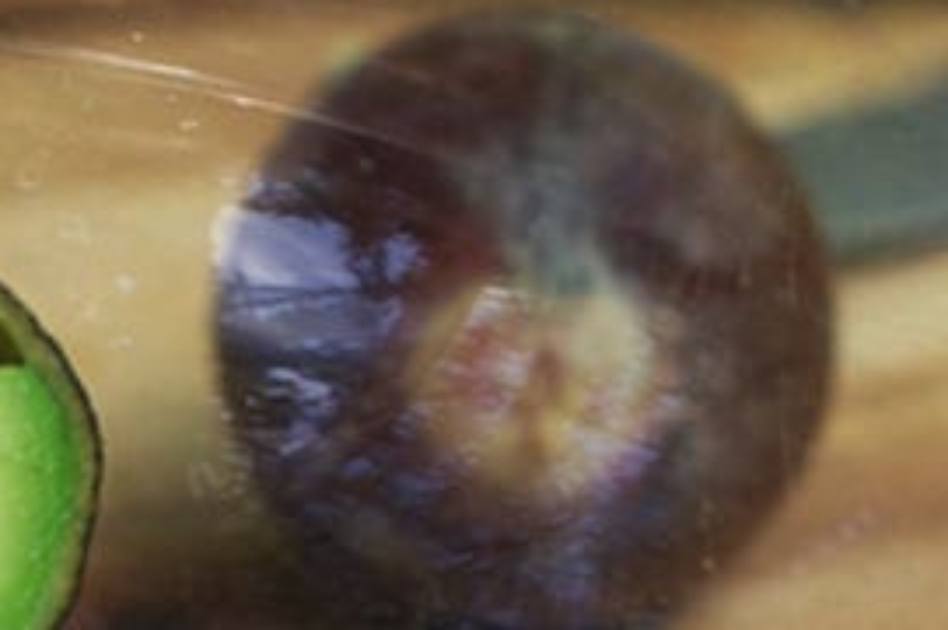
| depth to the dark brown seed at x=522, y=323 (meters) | 0.377 |
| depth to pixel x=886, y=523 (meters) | 0.369 |
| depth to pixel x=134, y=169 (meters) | 0.385 |
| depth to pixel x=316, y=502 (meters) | 0.367 |
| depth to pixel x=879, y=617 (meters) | 0.362 |
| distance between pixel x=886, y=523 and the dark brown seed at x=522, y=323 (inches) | 1.0 |
